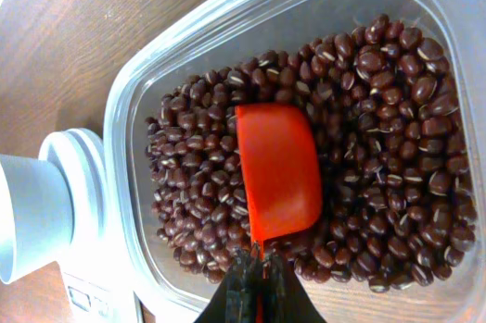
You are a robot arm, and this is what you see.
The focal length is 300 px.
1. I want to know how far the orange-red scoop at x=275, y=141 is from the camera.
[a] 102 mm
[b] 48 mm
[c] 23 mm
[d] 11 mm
[a]
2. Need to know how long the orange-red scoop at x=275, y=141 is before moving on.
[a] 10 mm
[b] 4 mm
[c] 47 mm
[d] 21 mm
[c]
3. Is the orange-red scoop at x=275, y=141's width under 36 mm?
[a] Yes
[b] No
[a]
